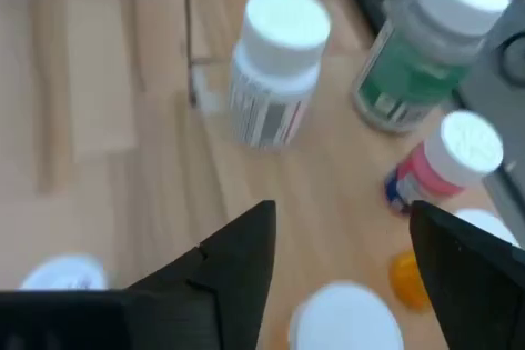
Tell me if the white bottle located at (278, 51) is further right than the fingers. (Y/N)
N

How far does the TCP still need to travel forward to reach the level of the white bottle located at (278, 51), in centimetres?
8.1 centimetres

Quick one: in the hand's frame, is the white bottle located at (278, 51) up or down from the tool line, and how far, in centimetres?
up: 4.0 centimetres

